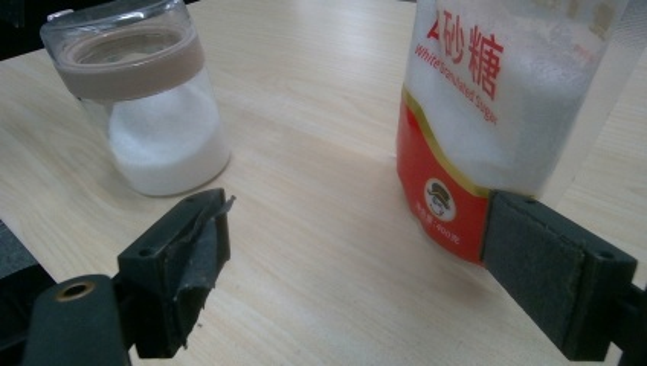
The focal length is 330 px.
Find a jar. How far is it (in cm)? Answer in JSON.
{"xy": [144, 98], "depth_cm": 17.9}
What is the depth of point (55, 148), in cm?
28.4
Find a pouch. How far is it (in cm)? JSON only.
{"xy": [495, 107], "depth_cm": 12.4}
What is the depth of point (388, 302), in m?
0.164
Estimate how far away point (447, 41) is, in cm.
14.5
